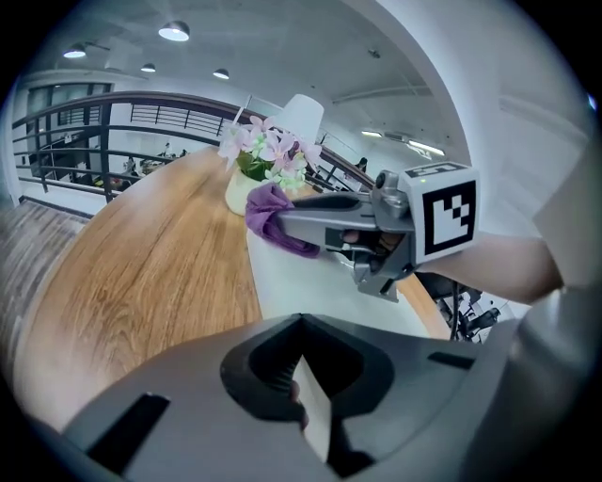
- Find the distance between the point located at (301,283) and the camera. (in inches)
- 5.7 inches
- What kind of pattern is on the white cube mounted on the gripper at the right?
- A black-and-white square fiducial marker
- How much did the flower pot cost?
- Can't tell from the photo
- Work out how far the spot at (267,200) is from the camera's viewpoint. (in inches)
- 6.1 inches
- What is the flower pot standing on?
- The flower pot is standing on the wooden table.
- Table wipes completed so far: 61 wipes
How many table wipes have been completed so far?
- 61 wipes
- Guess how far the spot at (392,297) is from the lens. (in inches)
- 6.6 inches
